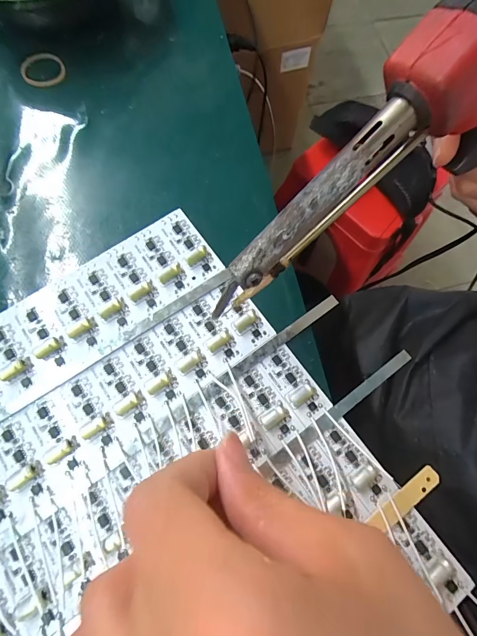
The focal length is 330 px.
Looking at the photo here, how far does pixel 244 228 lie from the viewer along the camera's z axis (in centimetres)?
19.8

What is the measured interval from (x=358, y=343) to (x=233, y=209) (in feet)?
0.68

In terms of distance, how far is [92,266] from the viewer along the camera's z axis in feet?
0.60

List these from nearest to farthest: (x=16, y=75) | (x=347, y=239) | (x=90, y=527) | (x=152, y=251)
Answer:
(x=90, y=527) → (x=152, y=251) → (x=16, y=75) → (x=347, y=239)

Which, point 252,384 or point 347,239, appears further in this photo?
point 347,239

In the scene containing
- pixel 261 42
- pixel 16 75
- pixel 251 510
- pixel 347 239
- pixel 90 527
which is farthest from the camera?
pixel 261 42

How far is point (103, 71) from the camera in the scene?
0.24 metres

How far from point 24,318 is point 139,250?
7.0cm

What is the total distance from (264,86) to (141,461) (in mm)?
452

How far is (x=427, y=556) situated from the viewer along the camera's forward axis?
0.15 meters

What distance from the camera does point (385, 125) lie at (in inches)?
4.54

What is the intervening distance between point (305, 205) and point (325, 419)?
0.10m

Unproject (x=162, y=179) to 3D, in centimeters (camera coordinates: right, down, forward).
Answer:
(-4.7, -8.6, 20.7)

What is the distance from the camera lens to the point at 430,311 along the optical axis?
1.092 ft

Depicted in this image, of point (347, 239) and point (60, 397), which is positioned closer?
point (60, 397)

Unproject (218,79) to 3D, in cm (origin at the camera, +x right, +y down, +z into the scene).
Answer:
(-1.4, -16.5, 23.0)

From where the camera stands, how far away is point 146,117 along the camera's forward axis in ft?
0.73

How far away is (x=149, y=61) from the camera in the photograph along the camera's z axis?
24.5cm

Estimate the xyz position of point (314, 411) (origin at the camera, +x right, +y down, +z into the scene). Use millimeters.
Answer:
(38, 47, 166)

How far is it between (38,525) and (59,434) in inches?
1.50

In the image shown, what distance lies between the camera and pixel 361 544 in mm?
82

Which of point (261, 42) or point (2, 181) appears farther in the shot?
point (261, 42)

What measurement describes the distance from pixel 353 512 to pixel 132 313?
0.476 ft
